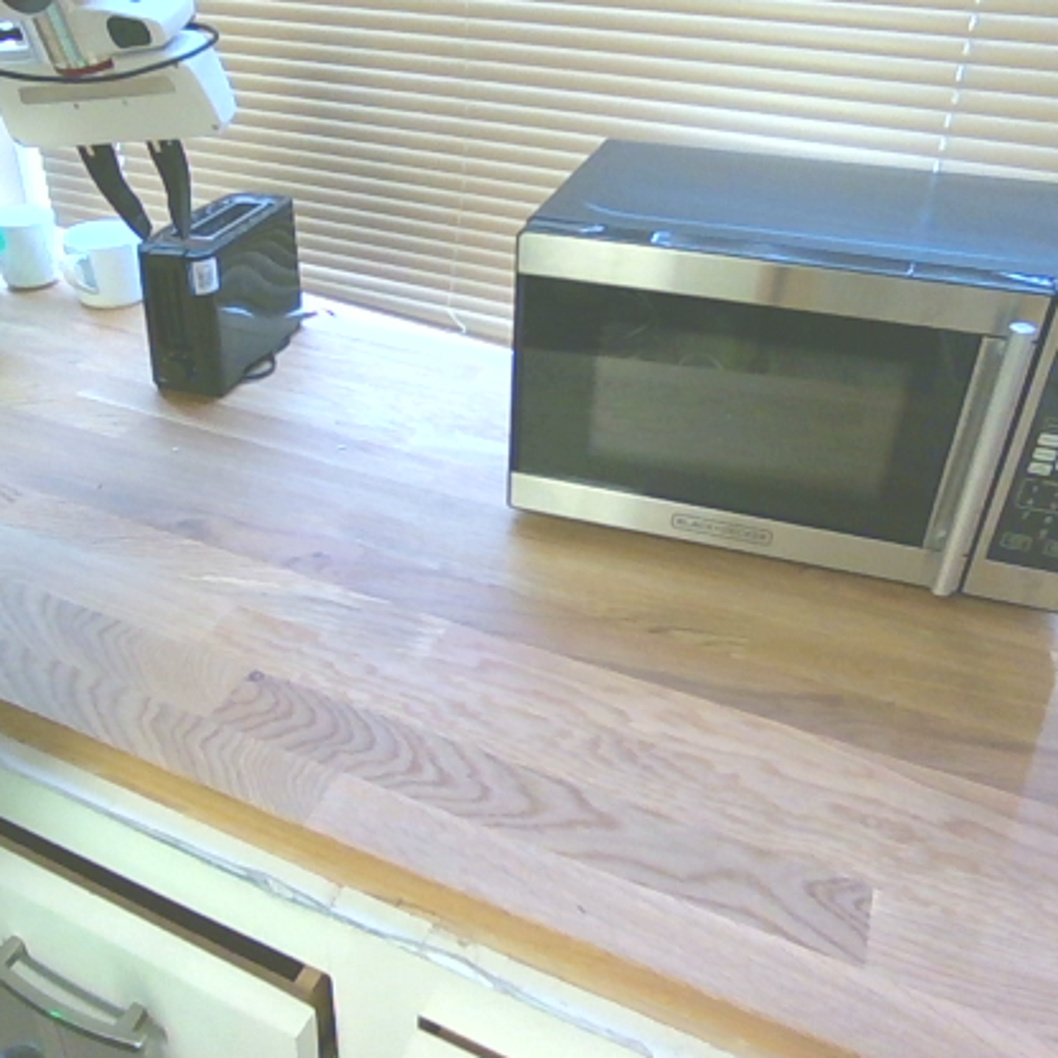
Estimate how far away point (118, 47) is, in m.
0.746
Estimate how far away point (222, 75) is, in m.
0.785
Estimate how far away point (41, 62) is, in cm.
78.5
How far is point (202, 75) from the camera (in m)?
0.762
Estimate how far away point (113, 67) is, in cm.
77.6
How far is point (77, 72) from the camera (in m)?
0.770
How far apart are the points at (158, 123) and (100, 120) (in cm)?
5.1
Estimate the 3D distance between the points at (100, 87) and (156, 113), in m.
0.047
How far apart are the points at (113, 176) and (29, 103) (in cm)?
8.3
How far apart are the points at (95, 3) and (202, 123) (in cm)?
11.0
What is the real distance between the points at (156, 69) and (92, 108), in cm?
7.0
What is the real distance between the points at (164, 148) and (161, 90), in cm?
5.6
